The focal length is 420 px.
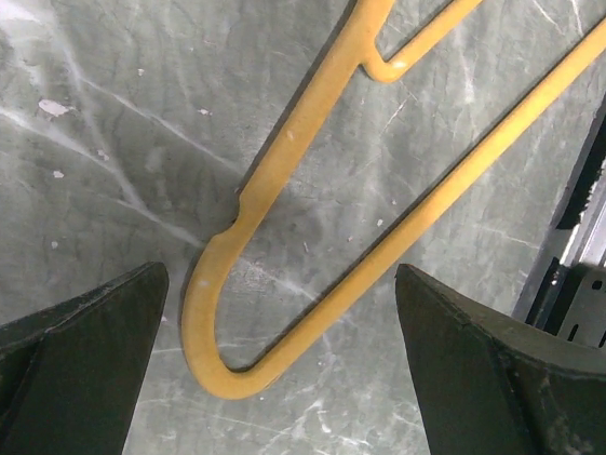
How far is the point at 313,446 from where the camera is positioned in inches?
8.51

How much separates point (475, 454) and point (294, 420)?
13.0 cm

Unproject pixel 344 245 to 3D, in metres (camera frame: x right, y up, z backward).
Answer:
(0.018, -0.008, -0.185)

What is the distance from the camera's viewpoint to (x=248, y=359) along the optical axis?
0.18 m

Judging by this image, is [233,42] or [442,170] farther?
[442,170]

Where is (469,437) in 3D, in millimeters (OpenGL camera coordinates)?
(37, -46, -94)

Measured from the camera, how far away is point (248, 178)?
15.6cm

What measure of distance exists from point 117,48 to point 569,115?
0.715ft

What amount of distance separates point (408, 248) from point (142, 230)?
0.12 m

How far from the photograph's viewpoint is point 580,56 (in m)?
0.21

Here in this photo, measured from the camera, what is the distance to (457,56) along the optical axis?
179 mm

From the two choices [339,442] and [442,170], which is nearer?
[442,170]

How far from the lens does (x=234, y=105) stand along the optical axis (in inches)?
5.75

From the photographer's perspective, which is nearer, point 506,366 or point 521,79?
point 506,366

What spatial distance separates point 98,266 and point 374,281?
0.378ft

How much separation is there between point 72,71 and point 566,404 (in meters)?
0.14

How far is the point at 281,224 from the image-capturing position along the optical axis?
0.552 feet

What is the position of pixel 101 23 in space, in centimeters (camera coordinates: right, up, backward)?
(-5.9, 6.0, -12.2)

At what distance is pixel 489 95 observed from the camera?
19.4 cm

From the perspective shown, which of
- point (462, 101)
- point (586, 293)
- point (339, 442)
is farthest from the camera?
point (586, 293)

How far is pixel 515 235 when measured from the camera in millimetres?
233

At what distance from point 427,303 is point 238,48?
0.10 metres

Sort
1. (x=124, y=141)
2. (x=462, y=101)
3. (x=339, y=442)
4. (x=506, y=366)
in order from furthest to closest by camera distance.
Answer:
(x=339, y=442), (x=462, y=101), (x=124, y=141), (x=506, y=366)
